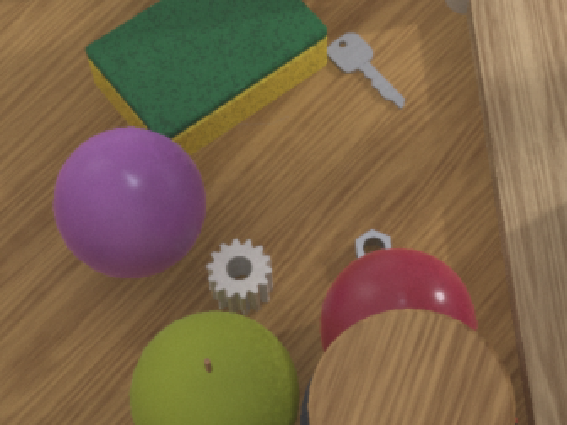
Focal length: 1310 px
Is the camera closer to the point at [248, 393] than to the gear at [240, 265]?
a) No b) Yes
b) Yes
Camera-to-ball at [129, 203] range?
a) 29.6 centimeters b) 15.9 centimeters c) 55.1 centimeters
c) 55.1 centimeters
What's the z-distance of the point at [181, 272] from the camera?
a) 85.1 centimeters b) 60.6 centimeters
b) 60.6 centimeters
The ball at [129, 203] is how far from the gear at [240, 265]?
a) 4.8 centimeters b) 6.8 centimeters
b) 6.8 centimeters
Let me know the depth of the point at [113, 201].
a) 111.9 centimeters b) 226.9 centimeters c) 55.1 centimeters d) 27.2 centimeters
c) 55.1 centimeters
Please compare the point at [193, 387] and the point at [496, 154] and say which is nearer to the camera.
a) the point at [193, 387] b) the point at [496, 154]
a) the point at [193, 387]
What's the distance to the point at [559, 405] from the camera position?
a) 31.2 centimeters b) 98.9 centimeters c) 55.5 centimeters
c) 55.5 centimeters
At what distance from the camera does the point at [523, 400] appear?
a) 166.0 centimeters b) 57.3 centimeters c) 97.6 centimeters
b) 57.3 centimeters
